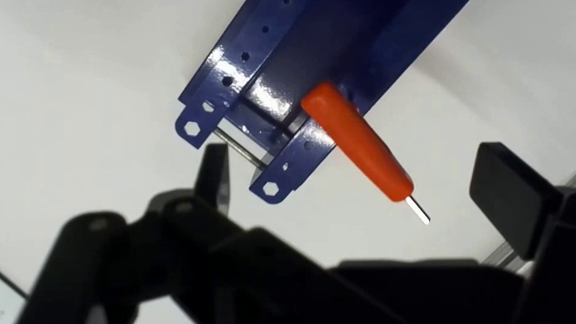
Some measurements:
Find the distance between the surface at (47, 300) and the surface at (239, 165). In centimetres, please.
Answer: 34.7 centimetres
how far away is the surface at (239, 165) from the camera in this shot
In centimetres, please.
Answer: 42.8 centimetres
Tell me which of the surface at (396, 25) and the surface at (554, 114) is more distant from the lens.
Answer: The surface at (554, 114)
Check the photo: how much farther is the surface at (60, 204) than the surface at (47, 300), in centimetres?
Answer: 39.4 centimetres
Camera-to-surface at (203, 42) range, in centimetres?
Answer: 39.6 centimetres
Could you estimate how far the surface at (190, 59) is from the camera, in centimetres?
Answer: 40.3 centimetres
